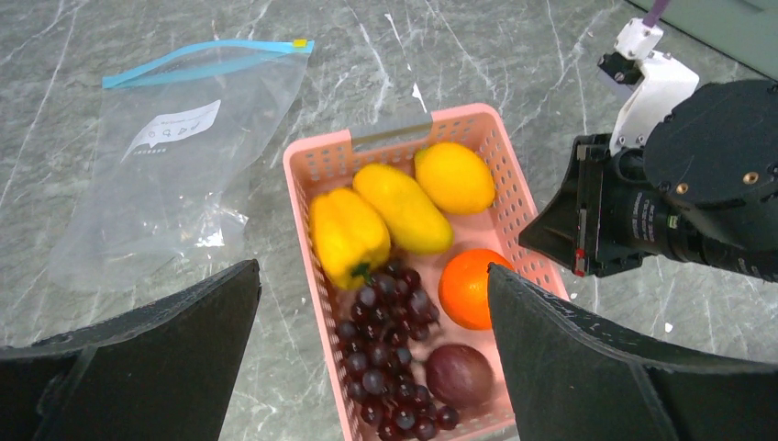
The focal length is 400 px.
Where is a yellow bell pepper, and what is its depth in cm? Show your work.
Pixel: (347, 227)
Endpoints: (327, 193), (367, 273)
Apparent size = √((367 − 327)² + (273 − 193)²) = 89 px
Real size ≈ 8.7 cm
Depth = focal length × real size / apparent size = 400 × 8.7 / 89 = 39.1 cm
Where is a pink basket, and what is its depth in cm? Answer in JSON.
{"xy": [322, 161], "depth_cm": 38.2}
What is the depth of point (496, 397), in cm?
36.2
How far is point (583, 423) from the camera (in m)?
0.076
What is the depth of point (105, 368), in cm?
6.9
